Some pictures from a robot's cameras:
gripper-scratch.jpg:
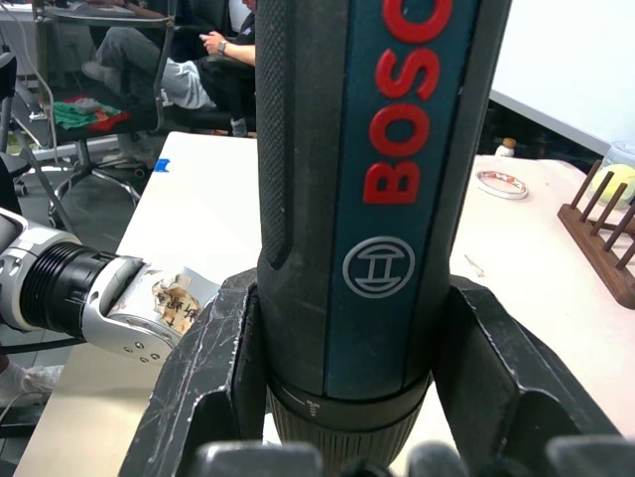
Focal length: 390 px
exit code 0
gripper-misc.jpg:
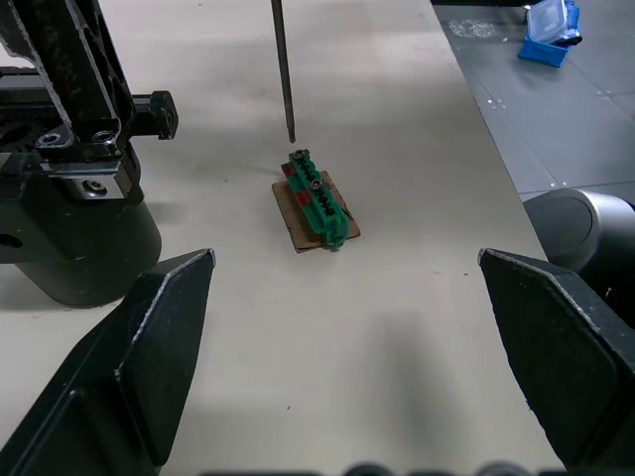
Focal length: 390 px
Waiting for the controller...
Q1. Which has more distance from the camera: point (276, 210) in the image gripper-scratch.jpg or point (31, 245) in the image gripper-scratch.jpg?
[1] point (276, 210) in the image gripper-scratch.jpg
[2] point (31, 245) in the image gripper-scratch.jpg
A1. 2

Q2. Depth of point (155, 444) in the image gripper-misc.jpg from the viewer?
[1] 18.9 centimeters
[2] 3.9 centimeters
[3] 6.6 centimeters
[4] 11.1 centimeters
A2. 3

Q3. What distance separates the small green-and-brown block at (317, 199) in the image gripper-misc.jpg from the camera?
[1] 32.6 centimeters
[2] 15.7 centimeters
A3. 2

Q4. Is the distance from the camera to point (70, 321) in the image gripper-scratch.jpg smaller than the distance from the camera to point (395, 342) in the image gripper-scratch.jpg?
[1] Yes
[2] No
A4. 2

